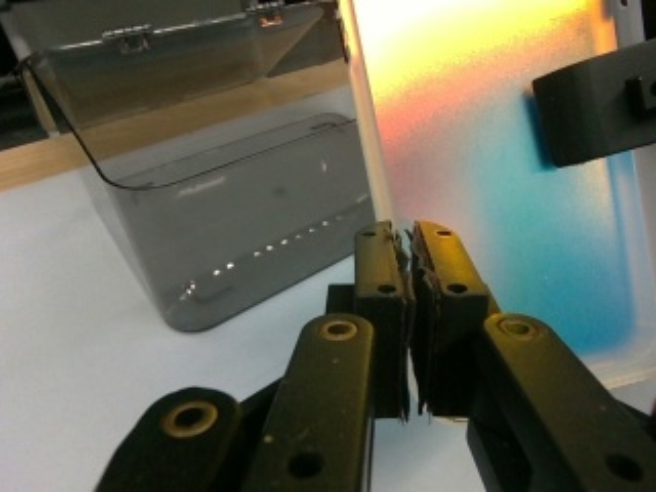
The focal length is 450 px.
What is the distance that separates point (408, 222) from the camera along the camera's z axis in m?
0.126

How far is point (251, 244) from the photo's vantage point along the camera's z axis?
22.6 cm

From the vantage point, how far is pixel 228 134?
0.393 m

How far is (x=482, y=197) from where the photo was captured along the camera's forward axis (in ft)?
0.405

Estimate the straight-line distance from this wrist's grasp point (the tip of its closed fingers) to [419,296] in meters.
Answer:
0.027

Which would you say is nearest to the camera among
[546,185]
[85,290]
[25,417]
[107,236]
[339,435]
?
[339,435]

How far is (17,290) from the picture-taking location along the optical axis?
0.267 metres

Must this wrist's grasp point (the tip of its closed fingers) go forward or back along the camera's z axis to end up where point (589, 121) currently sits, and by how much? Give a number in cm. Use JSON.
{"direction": "back", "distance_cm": 2.8}

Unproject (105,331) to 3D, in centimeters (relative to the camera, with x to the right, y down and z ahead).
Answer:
(-11.9, 4.6, 24.6)

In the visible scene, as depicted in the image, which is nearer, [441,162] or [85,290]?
[441,162]

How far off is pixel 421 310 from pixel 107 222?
27.7cm

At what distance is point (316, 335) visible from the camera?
71 millimetres

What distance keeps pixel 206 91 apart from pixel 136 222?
220 mm

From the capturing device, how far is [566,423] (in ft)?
0.162

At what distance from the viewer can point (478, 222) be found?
127mm

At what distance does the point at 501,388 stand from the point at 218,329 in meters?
0.205

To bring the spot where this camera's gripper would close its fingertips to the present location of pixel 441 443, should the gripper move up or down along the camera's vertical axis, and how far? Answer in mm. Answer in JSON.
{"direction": "down", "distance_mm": 85}

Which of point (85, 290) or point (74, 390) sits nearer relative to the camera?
point (74, 390)

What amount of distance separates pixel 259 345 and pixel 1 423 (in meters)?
0.118

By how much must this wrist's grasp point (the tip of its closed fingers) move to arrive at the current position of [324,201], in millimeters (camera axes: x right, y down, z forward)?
(-20, -30, 129)

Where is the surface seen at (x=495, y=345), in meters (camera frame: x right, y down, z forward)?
(0.026, 0.015, 0.067)

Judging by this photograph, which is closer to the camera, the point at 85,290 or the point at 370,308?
the point at 370,308

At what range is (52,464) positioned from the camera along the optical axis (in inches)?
7.76

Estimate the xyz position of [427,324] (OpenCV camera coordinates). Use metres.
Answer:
(0.018, 0.014, 0.079)

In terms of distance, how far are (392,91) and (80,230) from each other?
0.258 m

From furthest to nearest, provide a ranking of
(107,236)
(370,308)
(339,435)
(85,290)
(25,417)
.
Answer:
(107,236), (85,290), (25,417), (370,308), (339,435)

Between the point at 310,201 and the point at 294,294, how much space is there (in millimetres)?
61
